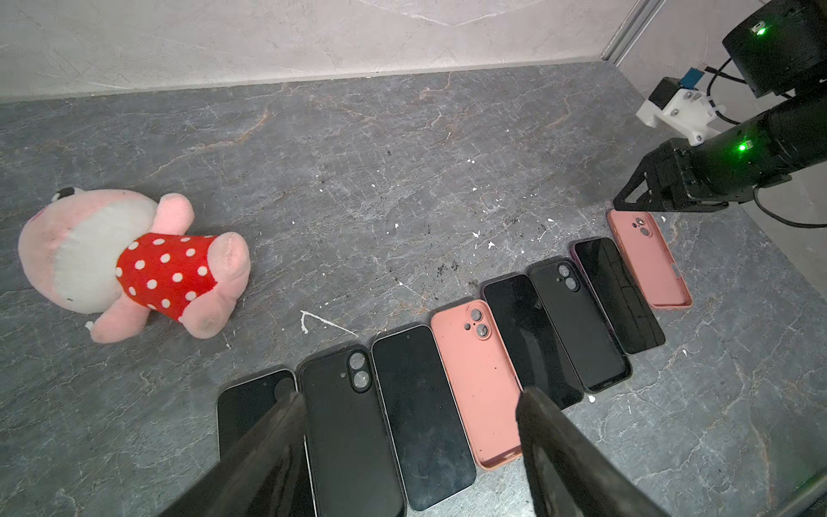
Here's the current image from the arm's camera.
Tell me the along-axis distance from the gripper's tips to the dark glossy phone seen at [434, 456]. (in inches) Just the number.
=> 4.0
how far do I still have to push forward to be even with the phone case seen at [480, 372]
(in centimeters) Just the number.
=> 16.5
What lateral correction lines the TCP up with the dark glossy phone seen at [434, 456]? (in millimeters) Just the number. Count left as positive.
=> -21
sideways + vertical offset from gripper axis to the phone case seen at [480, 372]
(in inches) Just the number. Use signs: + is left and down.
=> (-3.0, 6.8)
